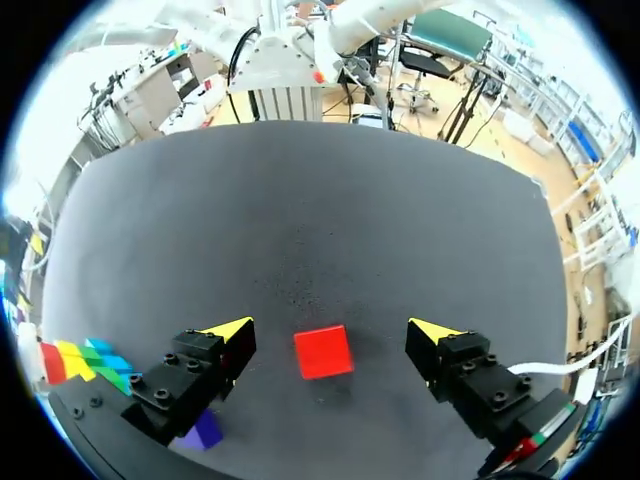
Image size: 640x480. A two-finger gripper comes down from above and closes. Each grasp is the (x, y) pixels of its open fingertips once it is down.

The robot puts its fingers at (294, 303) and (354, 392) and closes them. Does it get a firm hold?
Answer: Yes

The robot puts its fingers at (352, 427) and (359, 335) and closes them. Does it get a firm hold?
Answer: No

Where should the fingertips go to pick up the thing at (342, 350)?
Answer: [[287, 355], [362, 341]]

